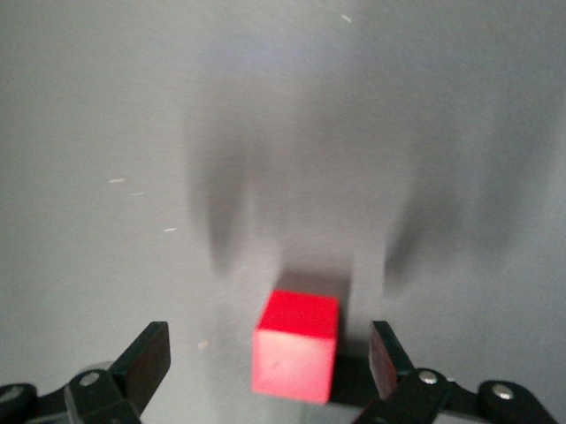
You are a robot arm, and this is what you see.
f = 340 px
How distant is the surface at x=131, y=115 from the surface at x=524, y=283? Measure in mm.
197 millimetres.
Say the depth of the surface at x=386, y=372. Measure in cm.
12.2 centimetres.
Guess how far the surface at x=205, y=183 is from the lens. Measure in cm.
16.3 centimetres.
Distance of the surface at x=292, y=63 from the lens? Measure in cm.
14.3 centimetres.
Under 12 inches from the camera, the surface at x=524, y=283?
Yes.
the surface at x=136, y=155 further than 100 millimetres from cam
Yes.
